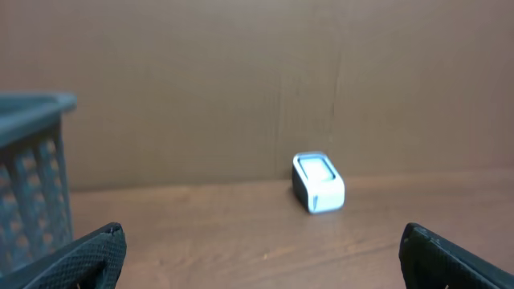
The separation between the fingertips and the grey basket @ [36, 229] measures 0.278 metres.
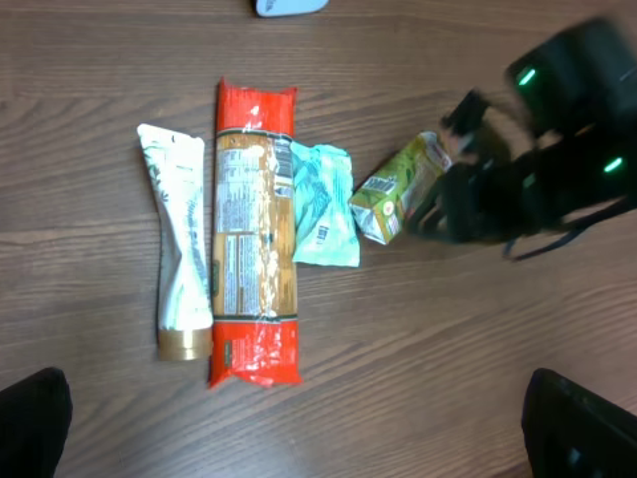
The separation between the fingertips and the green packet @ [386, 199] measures 0.377 metres.
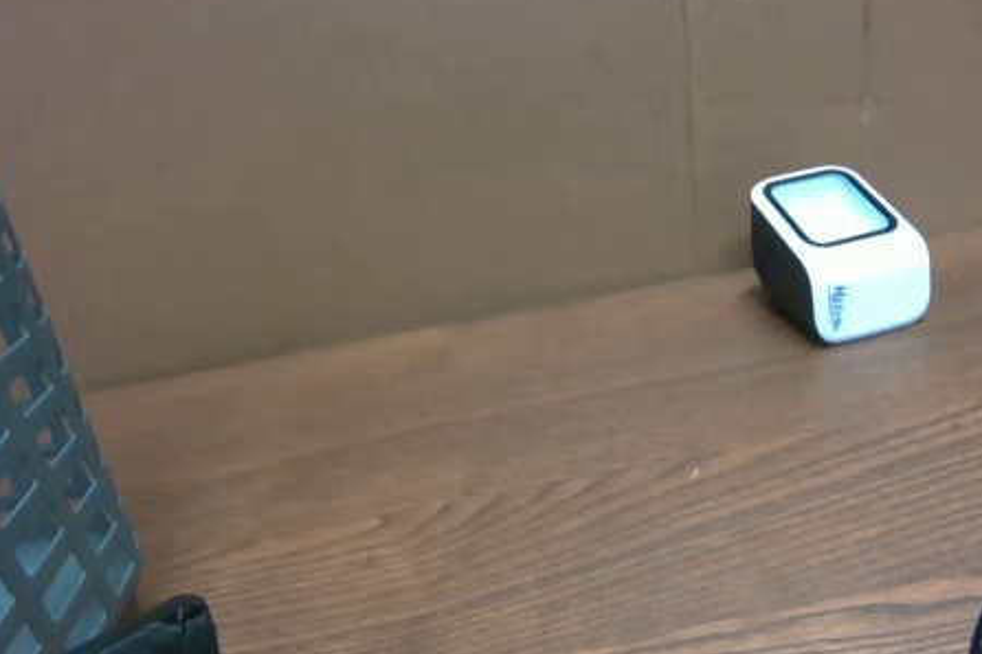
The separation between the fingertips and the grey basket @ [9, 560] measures 0.247 metres.
